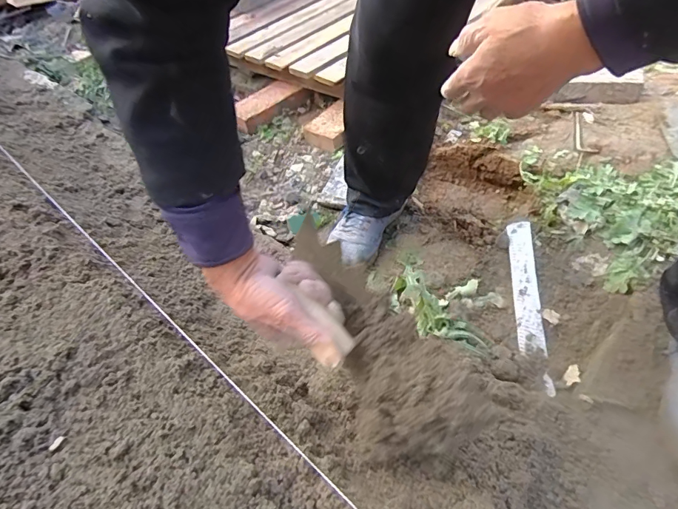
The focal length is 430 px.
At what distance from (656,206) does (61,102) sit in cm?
159.4

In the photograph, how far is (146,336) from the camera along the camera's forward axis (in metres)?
0.521

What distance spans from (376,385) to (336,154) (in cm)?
79.5

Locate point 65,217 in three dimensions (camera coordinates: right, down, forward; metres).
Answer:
(-0.476, -0.064, 0.740)

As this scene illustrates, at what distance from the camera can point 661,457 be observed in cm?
50.2

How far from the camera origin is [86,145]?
3.611ft

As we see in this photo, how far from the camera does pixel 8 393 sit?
1.576ft

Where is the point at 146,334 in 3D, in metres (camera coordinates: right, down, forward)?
(-0.237, 0.098, 0.524)

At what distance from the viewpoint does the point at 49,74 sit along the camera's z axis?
1.548m

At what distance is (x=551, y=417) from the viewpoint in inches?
21.81

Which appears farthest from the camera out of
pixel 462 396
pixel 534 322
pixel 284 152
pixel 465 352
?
pixel 284 152

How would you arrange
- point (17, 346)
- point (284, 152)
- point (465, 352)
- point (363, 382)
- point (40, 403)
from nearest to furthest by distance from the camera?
point (363, 382) → point (40, 403) → point (17, 346) → point (465, 352) → point (284, 152)

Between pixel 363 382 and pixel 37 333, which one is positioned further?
pixel 37 333

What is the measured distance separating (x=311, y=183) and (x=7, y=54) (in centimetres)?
160.4

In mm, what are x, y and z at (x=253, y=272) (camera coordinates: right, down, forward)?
(-85, 18, 423)

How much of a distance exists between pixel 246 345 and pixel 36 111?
1141mm

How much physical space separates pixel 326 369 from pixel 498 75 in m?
0.384

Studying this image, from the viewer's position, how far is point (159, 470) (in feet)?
1.334

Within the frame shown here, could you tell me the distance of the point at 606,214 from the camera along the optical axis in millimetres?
801

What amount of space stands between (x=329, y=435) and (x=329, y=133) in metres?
0.835

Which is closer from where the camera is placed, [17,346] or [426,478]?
[426,478]

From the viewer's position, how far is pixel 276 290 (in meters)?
0.411

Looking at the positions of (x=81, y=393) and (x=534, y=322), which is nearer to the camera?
(x=81, y=393)
